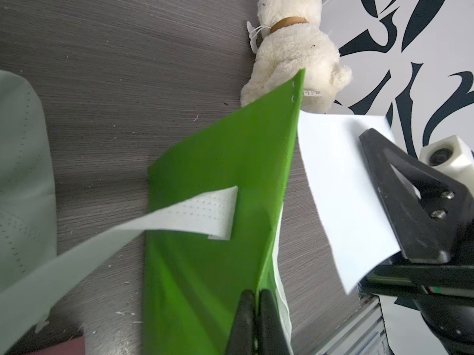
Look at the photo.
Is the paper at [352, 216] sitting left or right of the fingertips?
Right!
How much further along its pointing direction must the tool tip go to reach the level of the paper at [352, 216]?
Something like 0.036 m.
